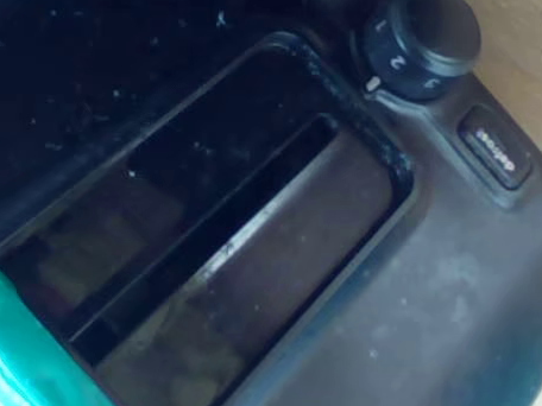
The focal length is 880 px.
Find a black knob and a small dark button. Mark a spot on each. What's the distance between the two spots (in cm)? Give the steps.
Black knob: pixel (421, 39), depth: about 26.7 cm
Small dark button: pixel (490, 137), depth: about 28.8 cm
Gap across the image: about 3.9 cm
Depth gap = 28.8 - 26.7 = 2.1 cm
Straight-line distance = sqrt(gap across the image^2 + depth gap^2) = sqrt(3.9^2 + 2.1^2) = 4.4 cm
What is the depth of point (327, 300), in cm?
23.3
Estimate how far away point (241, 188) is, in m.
0.238
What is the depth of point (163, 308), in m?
0.211
